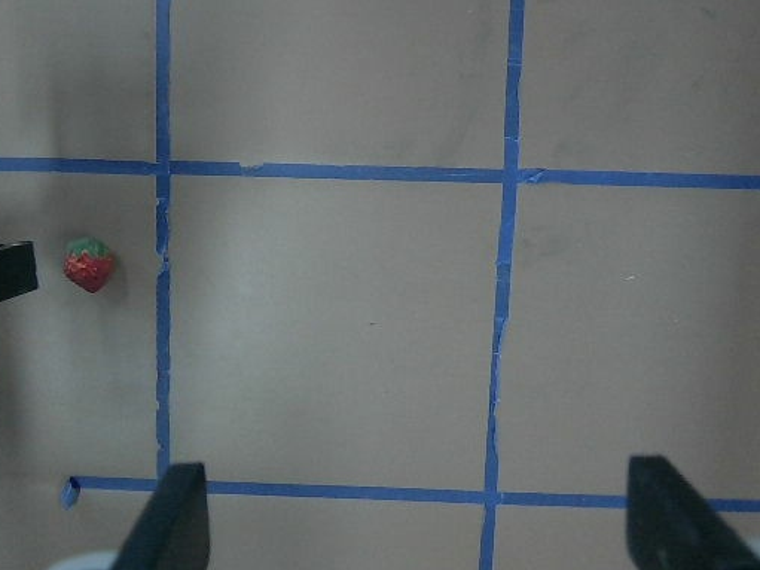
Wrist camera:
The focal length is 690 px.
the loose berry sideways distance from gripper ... left by 19.7 cm
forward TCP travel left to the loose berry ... 30.4 cm
